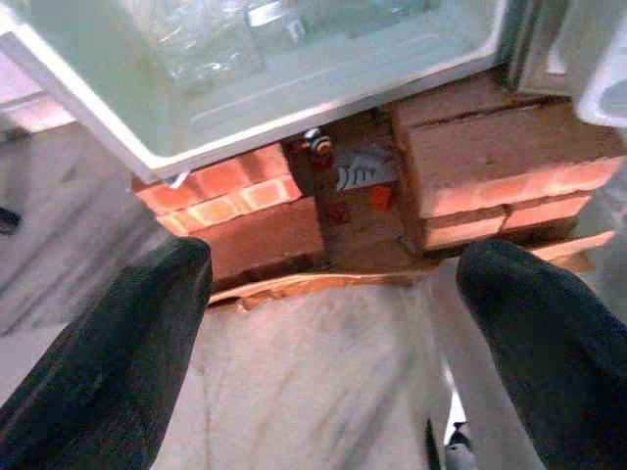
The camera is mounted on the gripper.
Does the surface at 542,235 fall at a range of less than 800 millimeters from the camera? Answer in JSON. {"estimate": true}
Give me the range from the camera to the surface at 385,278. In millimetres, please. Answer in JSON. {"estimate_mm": 558}
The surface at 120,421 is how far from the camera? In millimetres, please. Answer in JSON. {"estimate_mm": 61}
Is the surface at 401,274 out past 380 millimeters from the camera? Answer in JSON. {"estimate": true}
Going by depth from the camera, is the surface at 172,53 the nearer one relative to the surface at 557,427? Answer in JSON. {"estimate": false}
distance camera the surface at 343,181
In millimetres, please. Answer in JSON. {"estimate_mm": 664}
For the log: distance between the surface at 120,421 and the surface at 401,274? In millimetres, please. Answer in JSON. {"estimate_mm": 472}
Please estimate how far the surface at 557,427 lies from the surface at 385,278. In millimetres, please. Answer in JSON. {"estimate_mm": 494}
